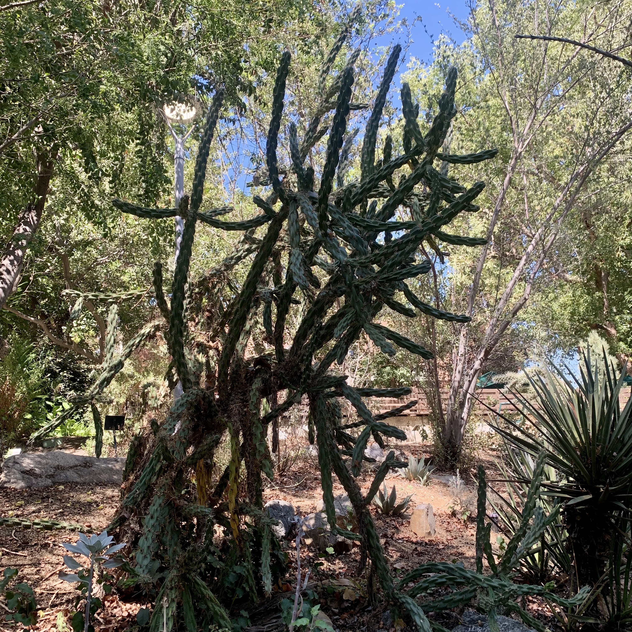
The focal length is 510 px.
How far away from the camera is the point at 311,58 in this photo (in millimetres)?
7777

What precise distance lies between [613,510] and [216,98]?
8.99 feet

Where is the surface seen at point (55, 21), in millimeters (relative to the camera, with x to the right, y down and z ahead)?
(-2471, -2798, 4875)

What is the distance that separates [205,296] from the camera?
304cm

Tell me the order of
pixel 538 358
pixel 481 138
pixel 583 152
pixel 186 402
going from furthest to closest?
pixel 481 138 → pixel 583 152 → pixel 538 358 → pixel 186 402

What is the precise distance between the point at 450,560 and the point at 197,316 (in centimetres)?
266

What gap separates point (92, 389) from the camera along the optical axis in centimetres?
255

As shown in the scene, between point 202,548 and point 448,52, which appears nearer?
point 202,548

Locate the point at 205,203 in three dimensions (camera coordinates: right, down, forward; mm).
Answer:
(-2464, -2515, 11469)

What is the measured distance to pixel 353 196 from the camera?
2.24 metres

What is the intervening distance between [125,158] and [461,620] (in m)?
6.94

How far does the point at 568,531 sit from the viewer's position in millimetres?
2717

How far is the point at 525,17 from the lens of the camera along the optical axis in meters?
8.29

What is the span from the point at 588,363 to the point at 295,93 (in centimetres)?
840

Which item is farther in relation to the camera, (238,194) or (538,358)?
(238,194)

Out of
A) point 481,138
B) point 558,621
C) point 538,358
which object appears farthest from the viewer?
point 481,138

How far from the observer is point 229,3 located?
5.79m

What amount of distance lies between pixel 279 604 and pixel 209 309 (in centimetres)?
155

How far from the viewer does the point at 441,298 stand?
9828 mm

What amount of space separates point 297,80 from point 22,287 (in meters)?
6.76

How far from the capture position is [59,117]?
479 centimetres

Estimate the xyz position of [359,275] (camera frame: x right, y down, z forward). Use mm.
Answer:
(178, -167, 2119)

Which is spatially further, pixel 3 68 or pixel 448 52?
pixel 448 52
